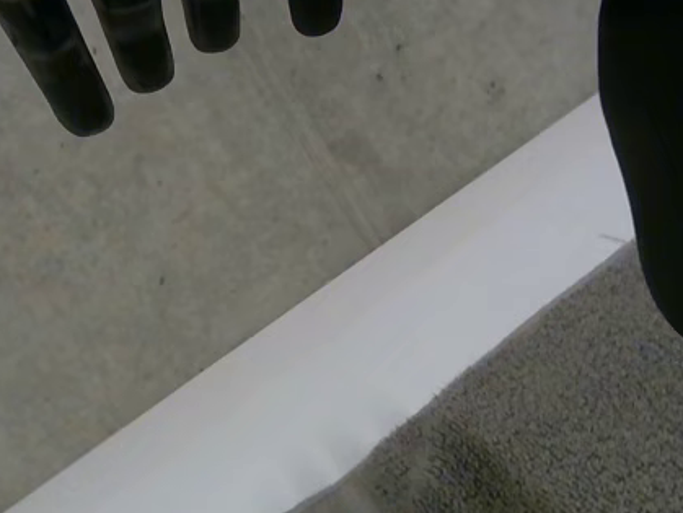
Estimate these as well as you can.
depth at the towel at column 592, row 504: 20.5 cm.
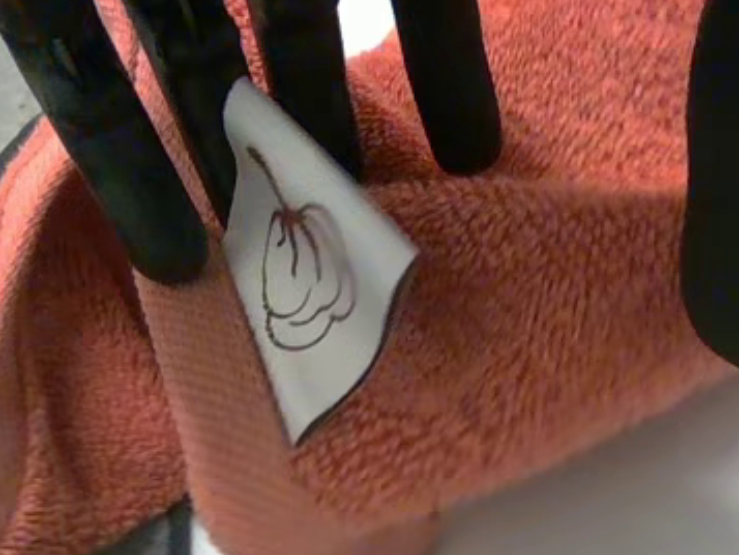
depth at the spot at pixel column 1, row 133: 62.5 cm.
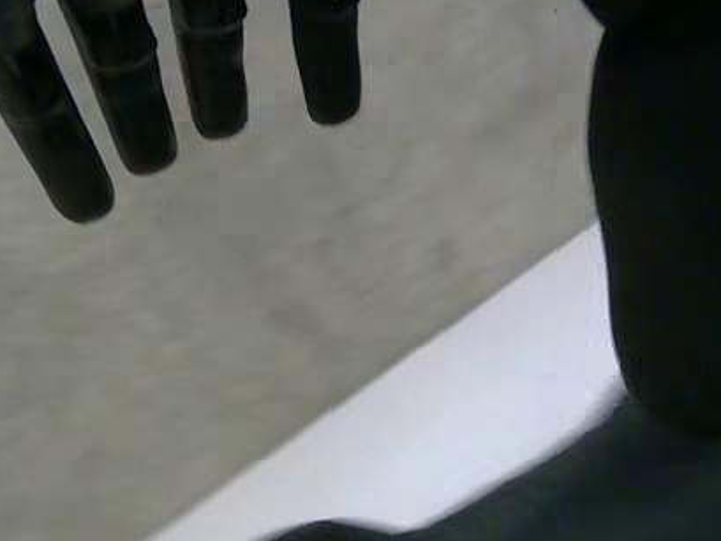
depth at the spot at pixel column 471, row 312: 77.2 cm.
